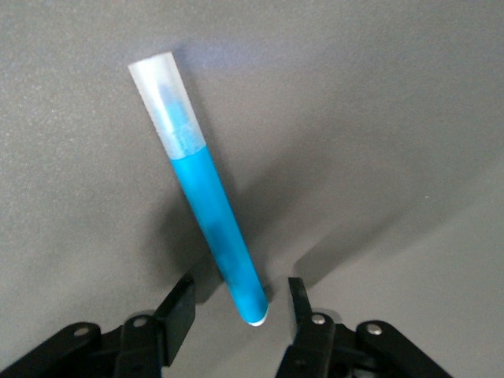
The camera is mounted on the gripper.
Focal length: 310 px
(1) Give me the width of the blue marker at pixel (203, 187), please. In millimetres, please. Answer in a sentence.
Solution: For the blue marker at pixel (203, 187), the width is 15 mm.
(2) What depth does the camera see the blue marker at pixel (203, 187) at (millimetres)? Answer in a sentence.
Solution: Relative to the camera, the blue marker at pixel (203, 187) sits at a depth of 120 mm.
